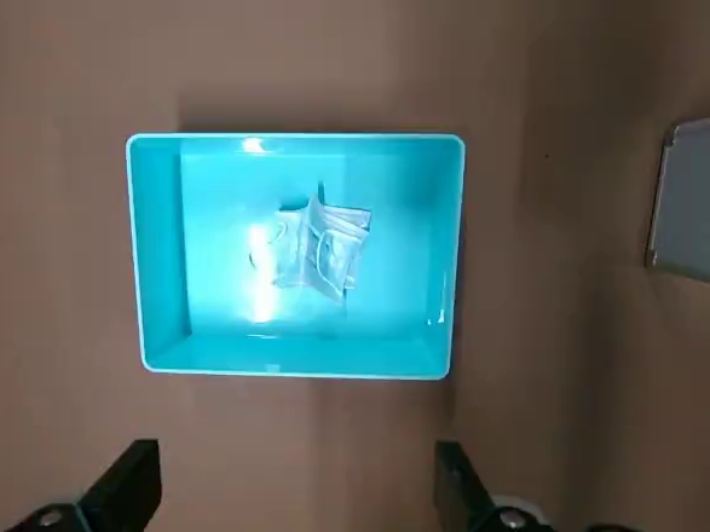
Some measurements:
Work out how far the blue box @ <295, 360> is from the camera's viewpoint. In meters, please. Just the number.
0.521
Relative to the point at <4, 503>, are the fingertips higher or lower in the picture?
higher
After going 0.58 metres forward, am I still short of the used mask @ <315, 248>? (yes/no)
no
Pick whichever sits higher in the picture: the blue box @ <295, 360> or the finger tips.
the blue box @ <295, 360>
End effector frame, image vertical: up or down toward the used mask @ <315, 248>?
up
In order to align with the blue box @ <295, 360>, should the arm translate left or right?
left
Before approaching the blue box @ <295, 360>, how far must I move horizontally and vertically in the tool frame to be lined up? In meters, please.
0.030 left, 0.066 down
